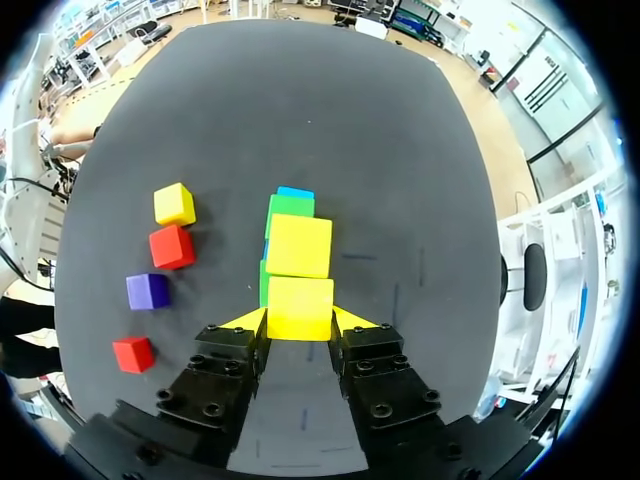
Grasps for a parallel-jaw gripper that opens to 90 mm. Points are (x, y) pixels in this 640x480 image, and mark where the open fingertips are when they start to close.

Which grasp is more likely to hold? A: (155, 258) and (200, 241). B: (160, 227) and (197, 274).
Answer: A

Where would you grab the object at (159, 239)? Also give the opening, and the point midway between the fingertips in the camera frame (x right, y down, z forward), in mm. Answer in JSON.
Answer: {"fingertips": [[149, 252], [209, 242]], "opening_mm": 68, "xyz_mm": [-119, 14, 169]}

